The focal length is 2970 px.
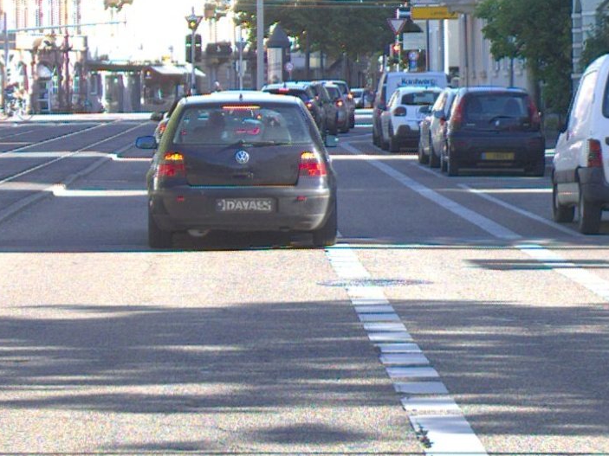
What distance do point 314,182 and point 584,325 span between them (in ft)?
26.1

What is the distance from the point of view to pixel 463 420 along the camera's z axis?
13.2 meters

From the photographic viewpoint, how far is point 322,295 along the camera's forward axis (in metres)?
20.5

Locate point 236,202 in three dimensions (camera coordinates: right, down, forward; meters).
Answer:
(-0.58, -0.22, 25.53)

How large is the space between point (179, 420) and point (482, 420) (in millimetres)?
1341

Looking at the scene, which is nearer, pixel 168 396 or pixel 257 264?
pixel 168 396

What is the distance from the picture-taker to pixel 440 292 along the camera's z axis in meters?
20.7

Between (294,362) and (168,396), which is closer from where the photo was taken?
(168,396)

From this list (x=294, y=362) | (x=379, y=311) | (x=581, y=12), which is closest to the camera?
(x=294, y=362)

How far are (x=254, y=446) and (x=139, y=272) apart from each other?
11.0 meters

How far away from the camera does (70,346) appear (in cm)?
1678

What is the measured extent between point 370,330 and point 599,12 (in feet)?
175

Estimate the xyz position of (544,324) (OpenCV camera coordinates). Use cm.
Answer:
(146, 59, 1811)

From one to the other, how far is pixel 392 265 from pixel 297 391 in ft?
31.6

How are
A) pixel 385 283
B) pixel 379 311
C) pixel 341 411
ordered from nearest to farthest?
pixel 341 411, pixel 379 311, pixel 385 283

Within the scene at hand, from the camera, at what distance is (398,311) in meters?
19.0

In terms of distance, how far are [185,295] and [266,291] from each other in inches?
28.3

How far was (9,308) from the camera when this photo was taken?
19.7m

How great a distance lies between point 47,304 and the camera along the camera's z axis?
19705 mm

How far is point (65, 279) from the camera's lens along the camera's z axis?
73.7ft

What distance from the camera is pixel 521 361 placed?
626 inches

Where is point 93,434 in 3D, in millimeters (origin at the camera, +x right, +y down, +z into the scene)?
(-898, 879, 12698)
